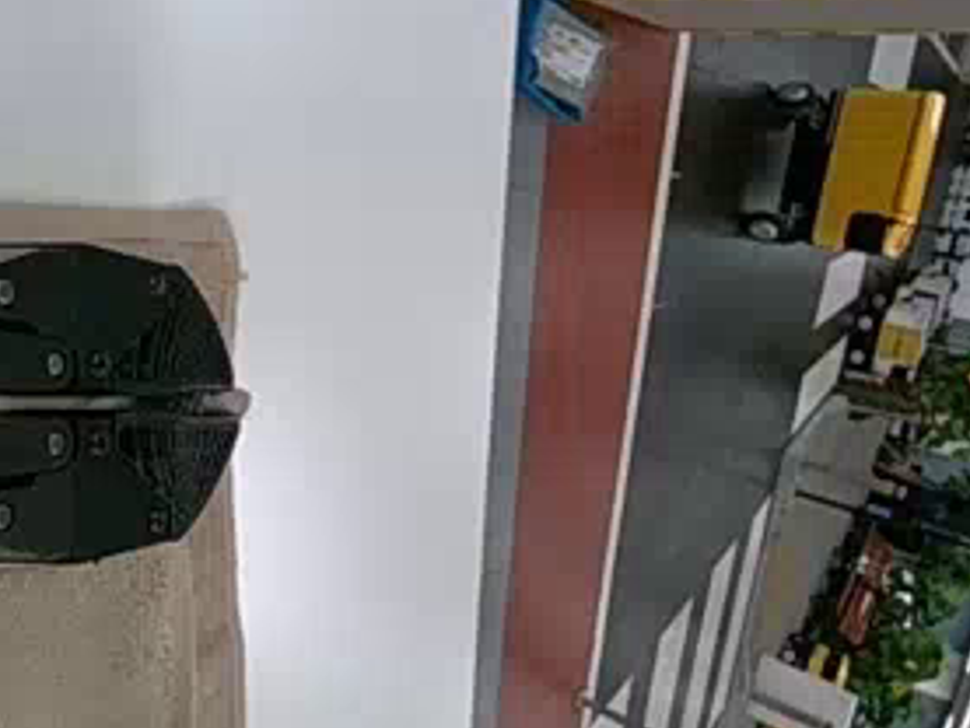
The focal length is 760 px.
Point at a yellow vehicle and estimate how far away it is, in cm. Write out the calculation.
Position in the image: (859, 134)
Endpoints: (831, 246), (852, 90)
Size in pixels = √((852 - 831)² + (246 - 90)²) = 157 px
Physical size ≈ 69.9 cm
Depth = focal length × physical size / size in pixels = 760 × 69.9 / 157 = 338.4 cm
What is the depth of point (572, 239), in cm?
235.2
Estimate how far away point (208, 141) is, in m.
0.342
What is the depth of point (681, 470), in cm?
403.8
